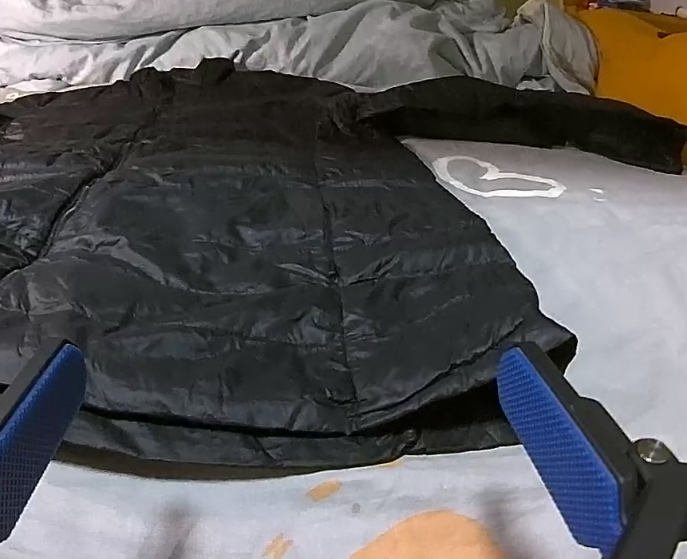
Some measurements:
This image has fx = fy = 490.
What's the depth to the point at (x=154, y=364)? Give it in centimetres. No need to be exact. Roughly 18 centimetres.
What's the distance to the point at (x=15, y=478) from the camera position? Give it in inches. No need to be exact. Roughly 3 inches.
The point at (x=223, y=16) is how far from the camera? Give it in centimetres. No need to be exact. Roughly 75 centimetres.
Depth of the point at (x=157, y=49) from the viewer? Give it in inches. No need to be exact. Roughly 29 inches.
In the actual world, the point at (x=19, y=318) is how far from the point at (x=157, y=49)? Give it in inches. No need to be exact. Roughly 28 inches.
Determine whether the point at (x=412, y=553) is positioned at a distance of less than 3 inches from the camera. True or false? False.
